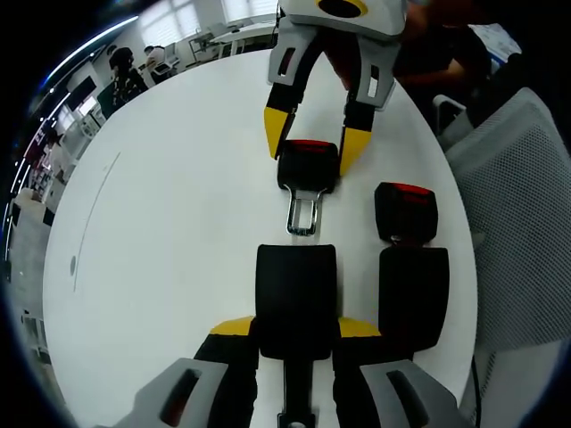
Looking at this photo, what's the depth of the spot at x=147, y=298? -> 13.5 centimeters
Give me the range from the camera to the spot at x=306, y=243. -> 14.6 centimeters
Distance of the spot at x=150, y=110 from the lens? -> 29.0 centimeters
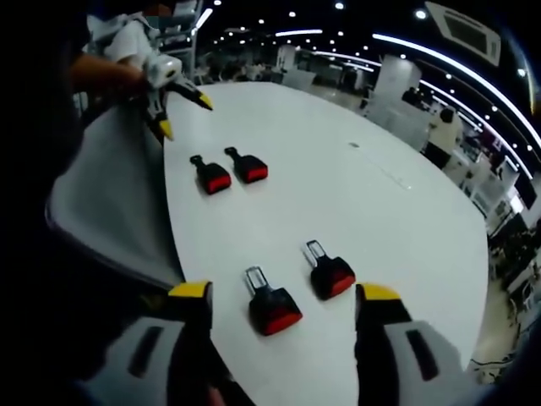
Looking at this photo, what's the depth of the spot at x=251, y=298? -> 20.3 centimeters
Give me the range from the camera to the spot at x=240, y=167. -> 34.5 centimeters
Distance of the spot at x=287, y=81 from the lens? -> 161.0 centimeters
